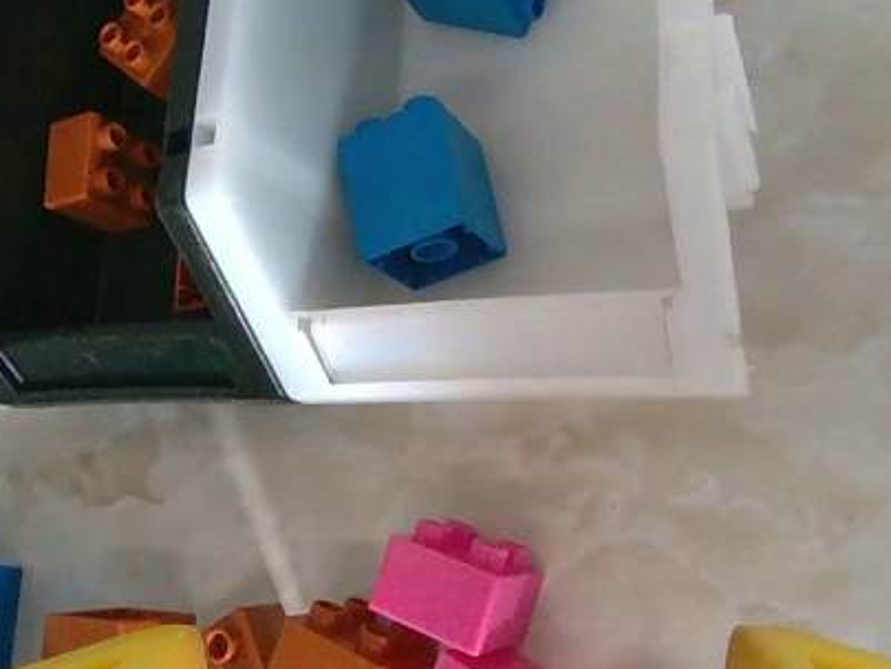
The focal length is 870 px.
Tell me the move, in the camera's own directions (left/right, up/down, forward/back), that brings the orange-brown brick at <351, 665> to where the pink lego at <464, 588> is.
Right by 2.8 cm, up by 2.2 cm and back by 0.8 cm.

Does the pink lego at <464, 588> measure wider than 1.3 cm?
Yep.

